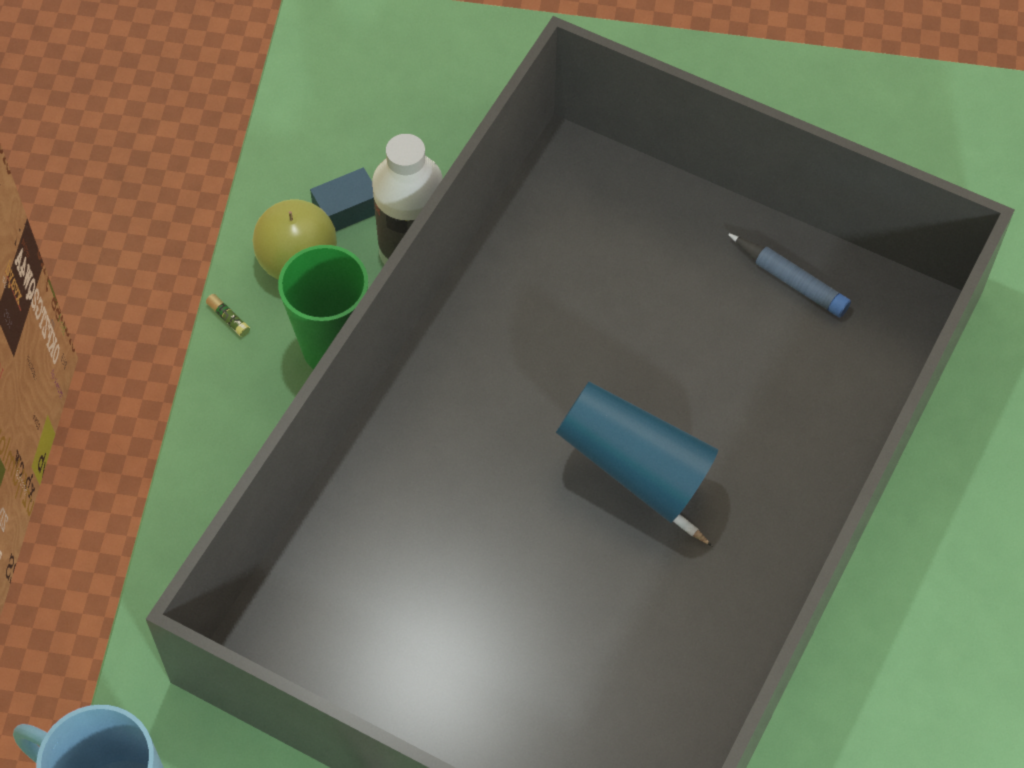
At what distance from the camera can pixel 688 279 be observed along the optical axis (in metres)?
1.654

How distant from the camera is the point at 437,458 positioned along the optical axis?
157.2 centimetres

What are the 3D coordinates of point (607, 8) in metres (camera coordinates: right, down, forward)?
(0.133, -0.522, 2.808)

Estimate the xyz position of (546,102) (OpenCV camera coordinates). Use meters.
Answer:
(0.029, -0.237, 1.700)

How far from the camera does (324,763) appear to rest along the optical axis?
145.1 cm

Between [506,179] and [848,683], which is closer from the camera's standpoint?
[848,683]

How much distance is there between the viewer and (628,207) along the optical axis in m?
1.689

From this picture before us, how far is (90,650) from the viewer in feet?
7.660

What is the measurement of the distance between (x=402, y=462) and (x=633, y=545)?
0.627ft

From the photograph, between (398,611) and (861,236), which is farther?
(861,236)

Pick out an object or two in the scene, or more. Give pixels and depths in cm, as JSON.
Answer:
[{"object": "cup", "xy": [638, 449], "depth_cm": 149.3}, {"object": "marker", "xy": [795, 277], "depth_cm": 163.7}]

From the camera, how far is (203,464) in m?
1.572

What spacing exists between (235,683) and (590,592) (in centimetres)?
28.2

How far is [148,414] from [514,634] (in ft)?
3.595

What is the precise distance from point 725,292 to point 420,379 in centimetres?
26.0

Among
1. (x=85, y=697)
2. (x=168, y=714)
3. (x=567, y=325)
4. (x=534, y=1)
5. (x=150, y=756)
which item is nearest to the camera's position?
(x=150, y=756)

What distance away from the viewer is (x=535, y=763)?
1.451 metres

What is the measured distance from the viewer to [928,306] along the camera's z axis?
164.3cm
